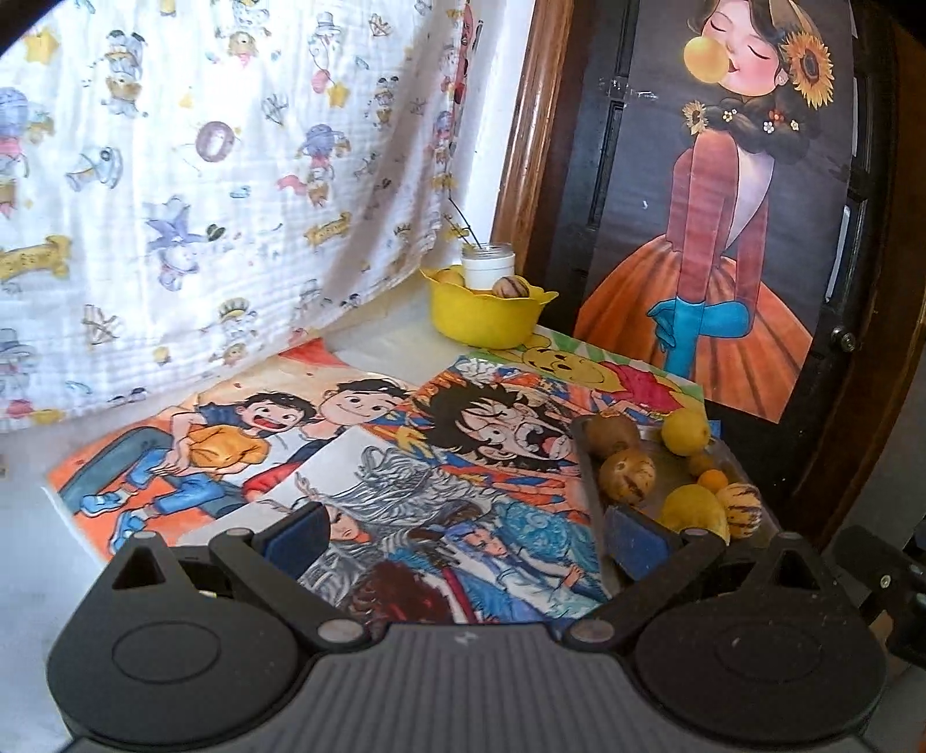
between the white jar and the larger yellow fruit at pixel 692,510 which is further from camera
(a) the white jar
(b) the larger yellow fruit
a
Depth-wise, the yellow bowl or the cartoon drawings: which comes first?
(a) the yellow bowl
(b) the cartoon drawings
b
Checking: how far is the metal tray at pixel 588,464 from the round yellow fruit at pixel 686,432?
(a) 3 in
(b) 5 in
b
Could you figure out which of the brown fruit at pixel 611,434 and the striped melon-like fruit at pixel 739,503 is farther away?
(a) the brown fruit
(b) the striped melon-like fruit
a
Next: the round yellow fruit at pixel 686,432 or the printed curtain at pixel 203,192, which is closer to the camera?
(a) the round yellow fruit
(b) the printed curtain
b
